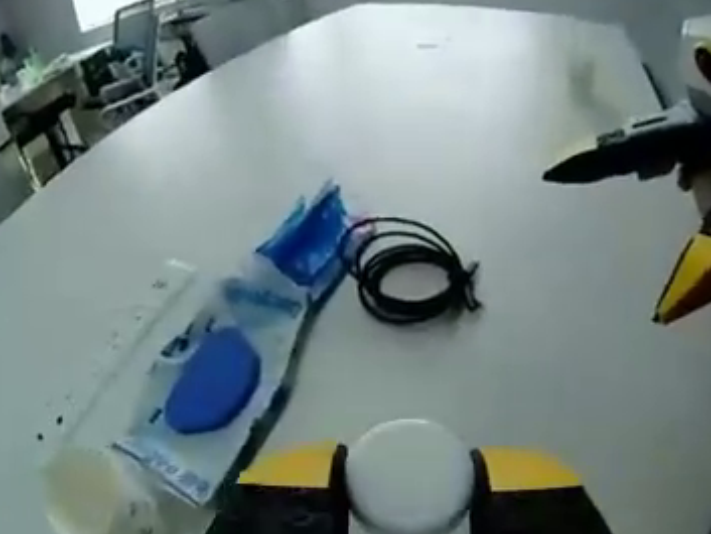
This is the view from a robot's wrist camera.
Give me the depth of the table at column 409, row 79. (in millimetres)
approx. 833mm
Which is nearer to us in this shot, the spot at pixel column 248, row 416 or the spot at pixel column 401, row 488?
the spot at pixel column 401, row 488
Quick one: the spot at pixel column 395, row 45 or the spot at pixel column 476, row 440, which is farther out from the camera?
the spot at pixel column 395, row 45
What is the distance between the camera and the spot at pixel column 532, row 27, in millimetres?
approx. 1144mm
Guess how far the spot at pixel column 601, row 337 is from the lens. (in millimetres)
approx. 338mm
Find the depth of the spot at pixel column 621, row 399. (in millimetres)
approx. 291mm
